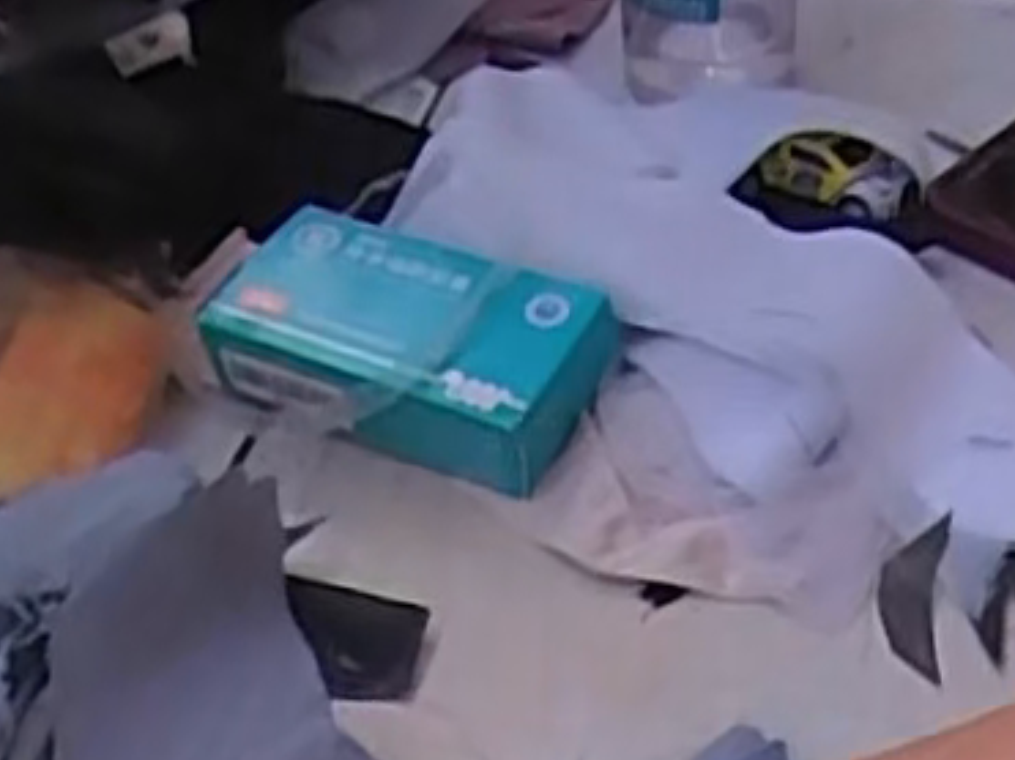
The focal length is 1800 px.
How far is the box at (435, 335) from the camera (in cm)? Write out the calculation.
Edges: (221, 281), (592, 404)
Physical size ~ 10.9 cm
Size in the image = sqrt((592 - 221)**2 + (404 - 281)**2) = 391 px
Depth = focal length * physical size / size in the image = 1800 * 10.9 / 391 = 50.2 cm
